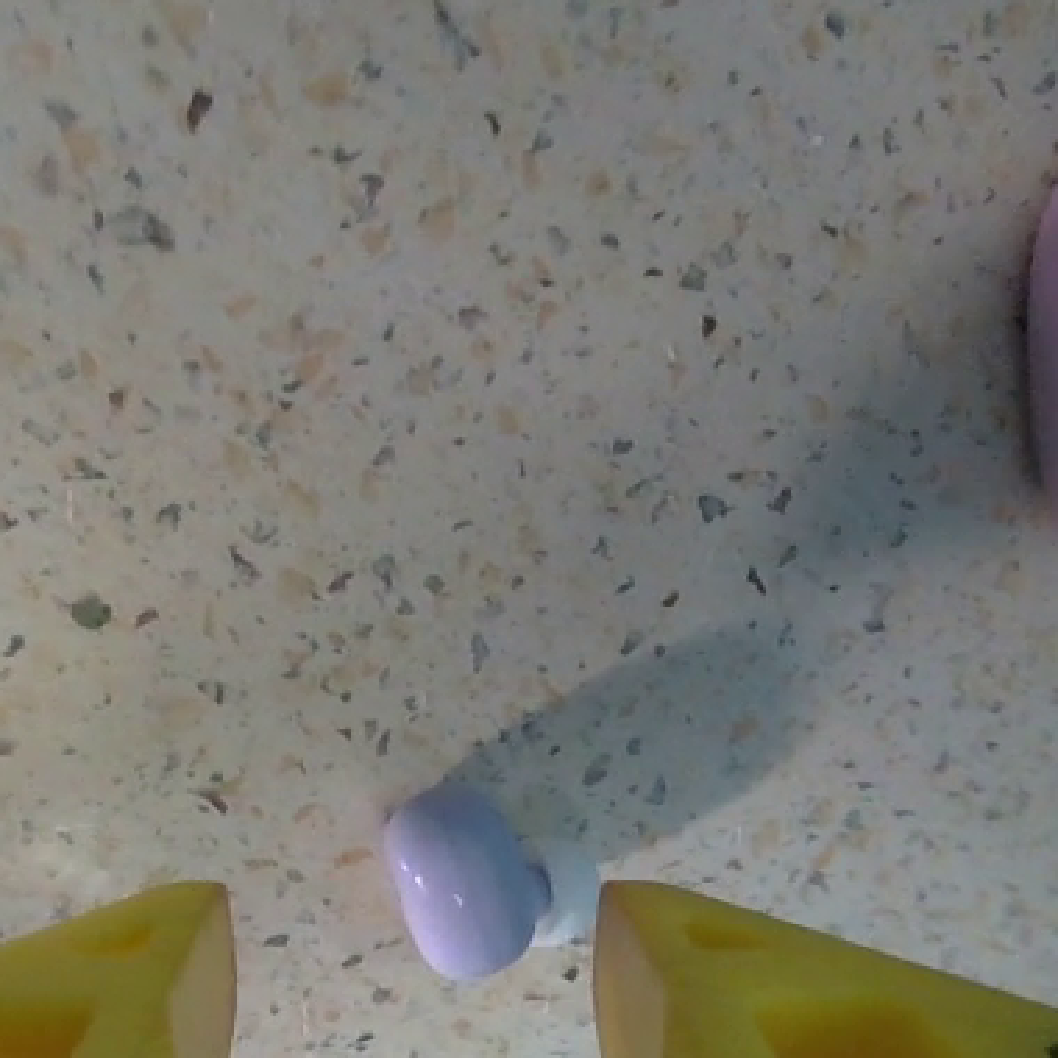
For my lab report, what is the width of the small bluish-lilac earbud @ (485, 897)?

around 0.7 inches

